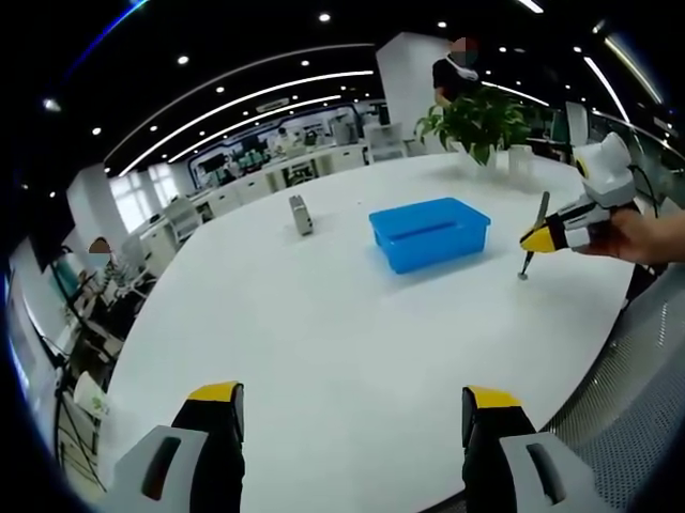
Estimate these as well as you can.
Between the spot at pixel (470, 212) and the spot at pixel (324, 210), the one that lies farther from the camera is the spot at pixel (324, 210).
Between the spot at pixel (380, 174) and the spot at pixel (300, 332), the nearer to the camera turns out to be the spot at pixel (300, 332).
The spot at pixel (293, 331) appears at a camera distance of 26.7 cm.
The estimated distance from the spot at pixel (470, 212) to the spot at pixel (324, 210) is 39.0 cm.
